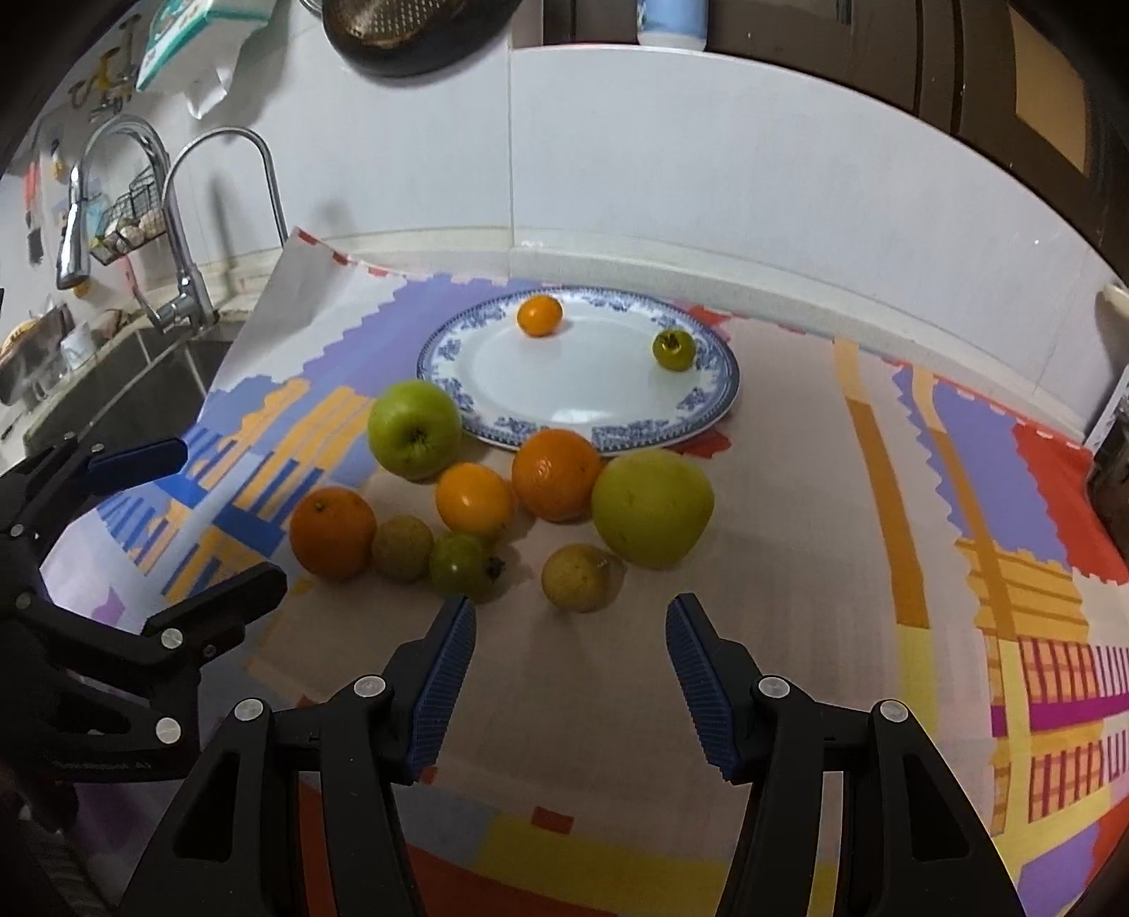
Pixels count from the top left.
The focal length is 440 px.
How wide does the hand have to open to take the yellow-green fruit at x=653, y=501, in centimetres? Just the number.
4.5
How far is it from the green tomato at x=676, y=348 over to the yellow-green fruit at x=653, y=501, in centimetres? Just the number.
15.8
